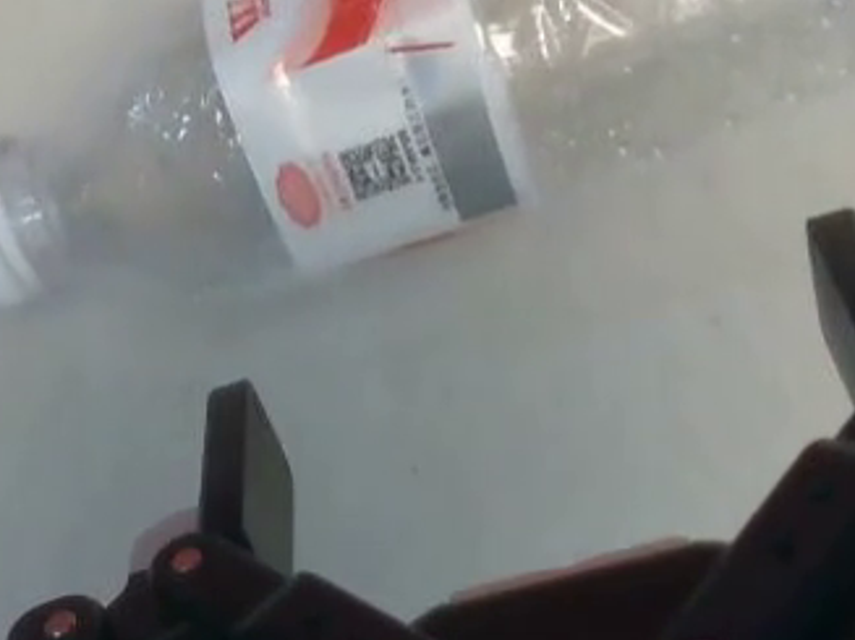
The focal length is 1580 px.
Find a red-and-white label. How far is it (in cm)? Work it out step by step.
Position in the image: (364, 84)
Edge pixels: (238, 130), (481, 41)
Apparent size = √((481 - 238)² + (130 - 41)²) = 259 px
True size ≈ 4.7 cm
Distance = focal length · true size / apparent size = 1580 · 4.7 / 259 = 28.7 cm
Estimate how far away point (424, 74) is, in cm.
29.1
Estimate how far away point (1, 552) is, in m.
0.432
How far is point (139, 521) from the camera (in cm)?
42.7
